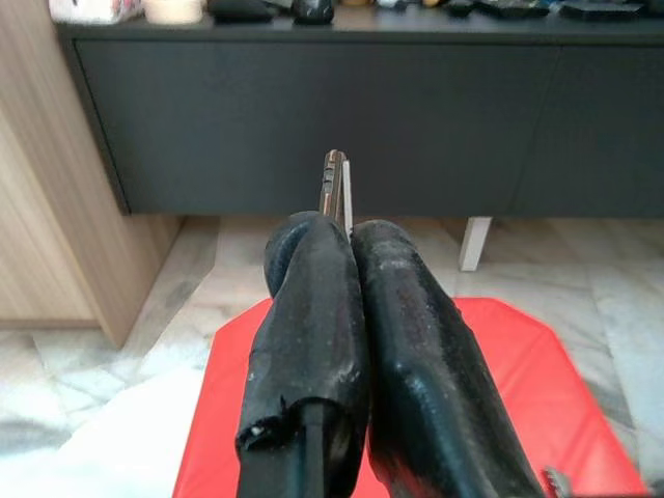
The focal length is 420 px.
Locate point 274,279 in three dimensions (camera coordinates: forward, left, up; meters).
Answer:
(0.086, 0.011, -0.008)

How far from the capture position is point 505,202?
80.2 centimetres

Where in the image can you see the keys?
[334,185]

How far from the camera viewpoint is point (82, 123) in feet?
2.28

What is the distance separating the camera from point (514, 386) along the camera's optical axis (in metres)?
0.26

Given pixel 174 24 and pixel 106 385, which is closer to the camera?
pixel 174 24

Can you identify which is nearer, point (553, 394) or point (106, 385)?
point (553, 394)

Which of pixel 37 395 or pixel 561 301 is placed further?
pixel 561 301

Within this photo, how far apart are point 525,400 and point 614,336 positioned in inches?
29.83

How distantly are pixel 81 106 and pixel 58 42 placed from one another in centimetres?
9.7

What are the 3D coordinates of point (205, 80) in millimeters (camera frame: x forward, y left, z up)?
(673, 199, 261)

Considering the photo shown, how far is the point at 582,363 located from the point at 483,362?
898 mm

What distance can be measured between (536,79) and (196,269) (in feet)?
2.65

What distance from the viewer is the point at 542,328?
0.30 m

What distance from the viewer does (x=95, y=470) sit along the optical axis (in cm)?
63.9

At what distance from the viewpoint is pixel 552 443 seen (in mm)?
233

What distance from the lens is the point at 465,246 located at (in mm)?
963

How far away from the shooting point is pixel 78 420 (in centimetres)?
70.3
